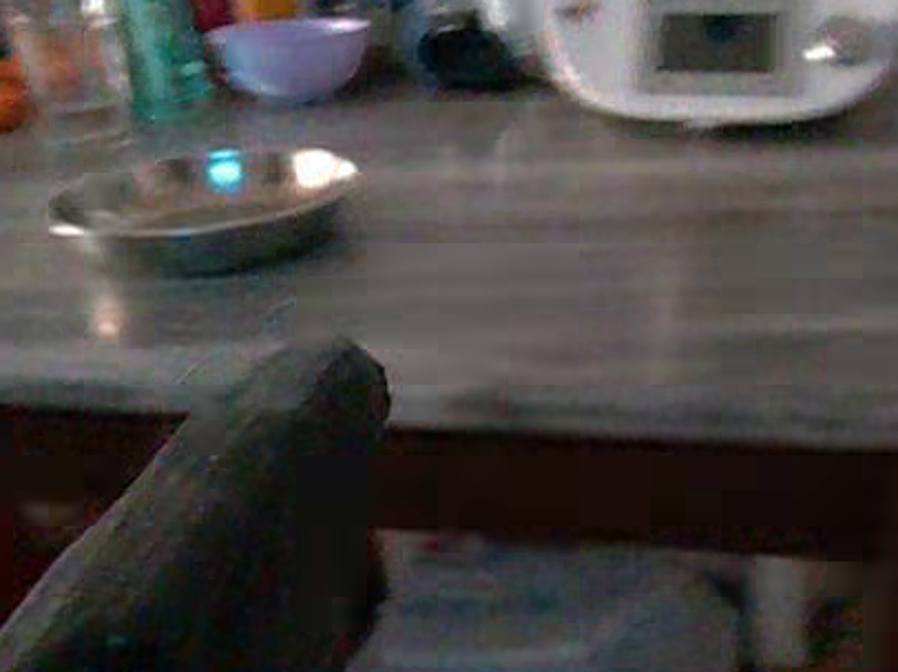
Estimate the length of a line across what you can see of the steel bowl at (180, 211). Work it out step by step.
Real span ~ 13.9 cm
Edges: (49, 211), (335, 211)
Span in pixels = 335 - 49 = 286 px
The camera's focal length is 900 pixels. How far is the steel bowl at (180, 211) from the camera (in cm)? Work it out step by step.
Depth = focal length * real span / span in pixels = 900 * 13.9 / 286 = 43.7 cm
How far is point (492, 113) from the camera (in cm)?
73.5
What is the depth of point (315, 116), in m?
0.754
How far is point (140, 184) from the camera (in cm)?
47.5
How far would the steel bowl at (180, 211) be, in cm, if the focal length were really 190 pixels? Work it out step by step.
Depth = focal length * real span / span in pixels = 190 * 13.9 / 286 = 9.2 cm
